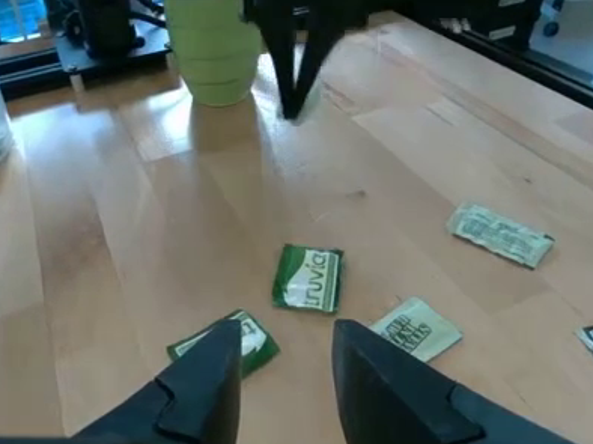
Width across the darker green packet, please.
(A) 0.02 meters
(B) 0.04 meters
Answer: B
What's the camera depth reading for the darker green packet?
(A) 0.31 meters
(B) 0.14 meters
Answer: A
